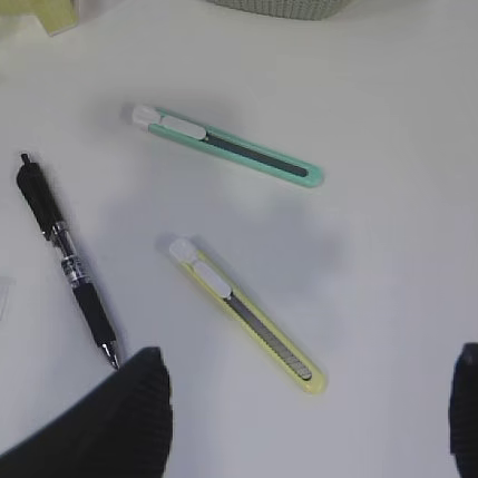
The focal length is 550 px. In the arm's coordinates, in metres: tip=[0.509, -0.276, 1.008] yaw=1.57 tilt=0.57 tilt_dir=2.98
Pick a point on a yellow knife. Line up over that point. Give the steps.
Yellow knife: at (244, 314)
Going straight down, the gripper lands at: (266, 336)
Error right in the picture ≈ -0.014 m
Error up in the picture ≈ 0.014 m
Picture right, in the arm's axes = (cos(yaw), sin(yaw)) = (cos(1.57), sin(1.57)) = (0.001, 1.000)
Picture up, in the arm's axes = (-sin(yaw), cos(yaw)) = (-1.000, 0.001)
Move = error right × picture right + error up × picture up = -0.014 × (0.001, 1.000) + 0.014 × (-1.000, 0.001) = (-0.014, -0.014) m
New position = tip + move = (0.509, -0.276) + (-0.014, -0.014) = (0.495, -0.290) m
Distance to move = √((-0.014)² + (-0.014)²) = 0.01980 m
Already lined up (within 0.02 m)? 0.01980 < 0.02, so yes
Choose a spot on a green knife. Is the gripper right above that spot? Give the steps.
Green knife: at (228, 148)
Going straight down, the gripper lands at: (266, 336)
Error right in the picture ≈ -0.025 m
Error up in the picture ≈ 0.122 m
Picture right, in the arm's axes = (cos(yaw), sin(yaw)) = (cos(1.57), sin(1.57)) = (0.001, 1.000)
Picture up, in the arm's axes = (-sin(yaw), cos(yaw)) = (-1.000, 0.001)
Move = error right × picture right + error up × picture up = -0.025 × (0.001, 1.000) + 0.122 × (-1.000, 0.001) = (-0.122, -0.025) m
New position = tip + move = (0.509, -0.276) + (-0.122, -0.025) = (0.387, -0.301) m
Distance to move = √((-0.122)² + (-0.025)²) = 0.125 m
Lined up (within 0.02 m)? 0.125 ≥ 0.02, so no
